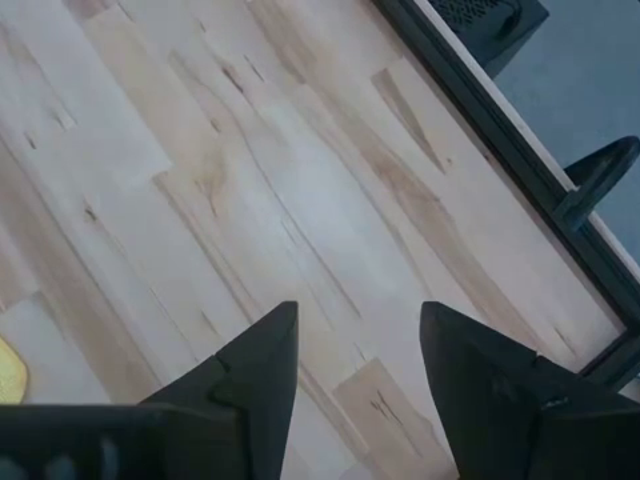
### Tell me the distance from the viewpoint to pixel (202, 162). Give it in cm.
35

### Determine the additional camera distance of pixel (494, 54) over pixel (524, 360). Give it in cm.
64

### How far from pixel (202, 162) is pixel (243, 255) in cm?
8

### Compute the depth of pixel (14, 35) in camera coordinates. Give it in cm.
35

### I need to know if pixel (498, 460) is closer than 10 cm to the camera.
yes

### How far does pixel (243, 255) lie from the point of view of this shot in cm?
34

